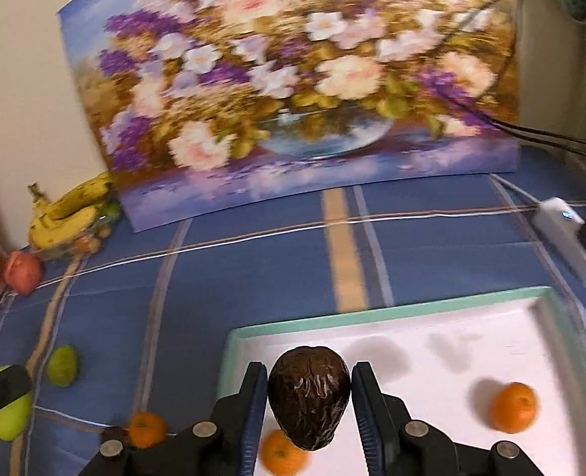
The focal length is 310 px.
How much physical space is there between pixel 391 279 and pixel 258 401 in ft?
0.710

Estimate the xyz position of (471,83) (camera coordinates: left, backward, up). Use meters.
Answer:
(-0.221, -0.315, 0.209)

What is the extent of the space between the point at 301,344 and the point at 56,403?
0.309 meters

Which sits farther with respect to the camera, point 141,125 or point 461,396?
point 141,125

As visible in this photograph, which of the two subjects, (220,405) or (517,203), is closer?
(220,405)

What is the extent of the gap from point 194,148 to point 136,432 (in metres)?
0.330

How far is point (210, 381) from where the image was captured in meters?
0.245

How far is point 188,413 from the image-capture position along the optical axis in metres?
0.226

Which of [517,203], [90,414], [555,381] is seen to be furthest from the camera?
[517,203]

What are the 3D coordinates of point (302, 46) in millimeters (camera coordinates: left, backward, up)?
(-8, -313, 225)

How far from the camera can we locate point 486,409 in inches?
6.91

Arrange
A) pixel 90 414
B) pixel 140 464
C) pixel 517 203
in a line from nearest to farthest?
1. pixel 140 464
2. pixel 90 414
3. pixel 517 203

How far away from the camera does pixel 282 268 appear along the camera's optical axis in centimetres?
31.7

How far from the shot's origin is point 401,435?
0.213ft

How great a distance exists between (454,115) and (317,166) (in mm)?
193

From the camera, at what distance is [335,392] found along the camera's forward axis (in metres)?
0.101

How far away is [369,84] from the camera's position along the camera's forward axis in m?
0.332

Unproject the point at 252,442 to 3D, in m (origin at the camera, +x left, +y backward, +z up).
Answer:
(0.012, -0.073, -0.057)

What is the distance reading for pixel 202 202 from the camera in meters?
0.421

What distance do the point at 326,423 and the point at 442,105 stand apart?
0.381 metres

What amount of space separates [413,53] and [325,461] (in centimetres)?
42.2

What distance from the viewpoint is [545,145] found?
41.6cm

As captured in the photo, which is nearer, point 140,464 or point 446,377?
point 140,464
